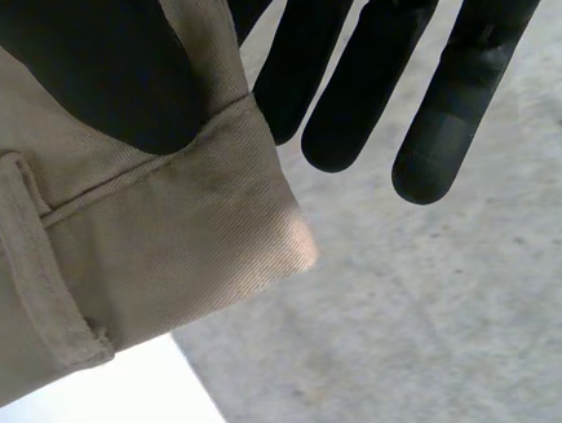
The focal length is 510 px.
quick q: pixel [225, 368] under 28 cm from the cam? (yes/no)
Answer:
No
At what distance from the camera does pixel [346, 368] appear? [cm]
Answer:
66.5 cm
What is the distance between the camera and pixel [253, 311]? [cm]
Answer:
68.6 cm
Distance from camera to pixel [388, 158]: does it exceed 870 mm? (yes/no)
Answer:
No
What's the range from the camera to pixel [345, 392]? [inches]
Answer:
26.3 in
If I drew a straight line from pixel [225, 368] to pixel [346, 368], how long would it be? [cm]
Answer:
16.4 cm
